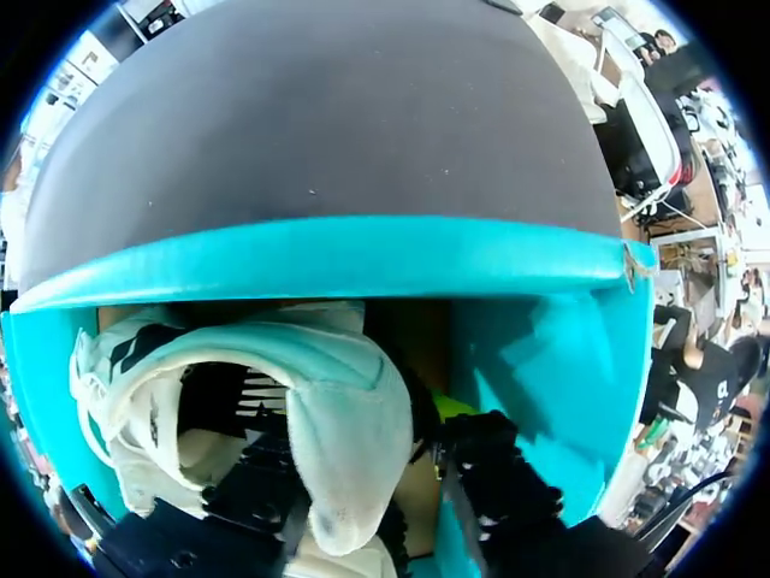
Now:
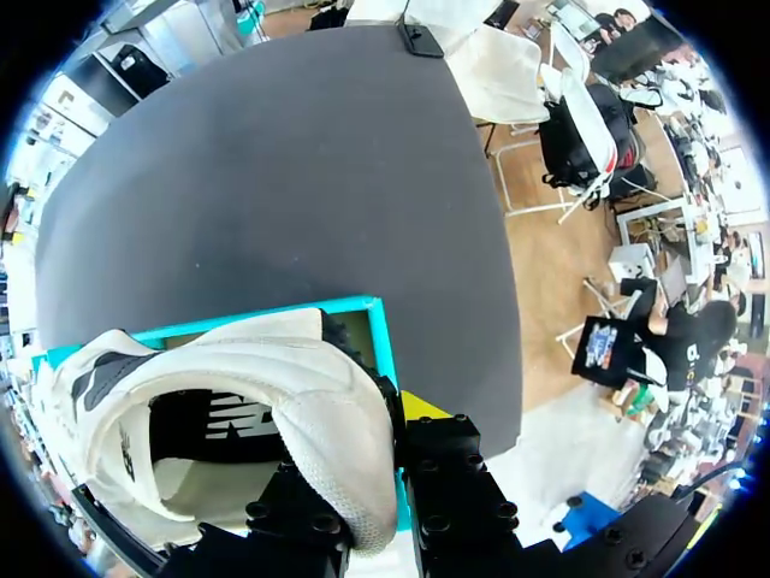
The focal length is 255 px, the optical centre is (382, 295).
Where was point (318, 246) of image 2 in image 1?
[359, 173]
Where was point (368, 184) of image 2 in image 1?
[453, 101]
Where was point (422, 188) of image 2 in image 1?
[530, 128]
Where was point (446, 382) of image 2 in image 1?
hidden
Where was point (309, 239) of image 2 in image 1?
[344, 159]
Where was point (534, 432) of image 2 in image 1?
hidden
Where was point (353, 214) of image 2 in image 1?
[428, 134]
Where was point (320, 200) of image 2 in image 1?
[371, 106]
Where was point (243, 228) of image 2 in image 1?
[229, 141]
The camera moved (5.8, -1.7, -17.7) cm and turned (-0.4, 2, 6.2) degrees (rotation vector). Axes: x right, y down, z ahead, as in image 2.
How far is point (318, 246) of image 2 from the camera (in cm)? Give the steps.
Match in image 1: (359, 173)
Lens distortion: too large to triangulate
Estimated depth ≈ 34.1 cm
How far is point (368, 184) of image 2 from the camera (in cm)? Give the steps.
Match in image 1: (453, 101)
Lens distortion: too large to triangulate
Estimated depth ≈ 34.8 cm
